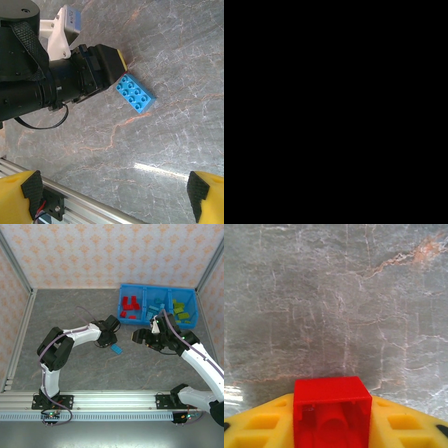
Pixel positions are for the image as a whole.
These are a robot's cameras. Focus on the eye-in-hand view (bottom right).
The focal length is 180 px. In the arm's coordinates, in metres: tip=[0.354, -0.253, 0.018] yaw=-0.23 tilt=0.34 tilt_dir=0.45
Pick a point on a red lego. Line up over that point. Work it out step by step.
Red lego: pixel (332, 399)
Going straight down, the gripper lands at: (331, 404)
Error right in the picture: about -0.003 m
Error up in the picture: about 0.015 m
Picture right, in the arm's axes = (cos(yaw), sin(yaw)) = (cos(-0.23), sin(-0.23)) = (0.974, -0.228)
Picture up, in the arm's axes = (-sin(yaw), cos(yaw)) = (0.228, 0.974)
Move = error right * picture right + error up * picture up = -0.003 * (0.974, -0.228) + 0.015 * (0.228, 0.974) = (0.000, 0.015) m
Goal = tip + move = (0.354, -0.253) + (0.000, 0.015) = (0.354, -0.238) m
Length of the move = sqrt(0.000^2 + 0.015^2) = 0.015 m
Lined up before the move (within 0.02 m)? 0.015 < 0.02, so yes
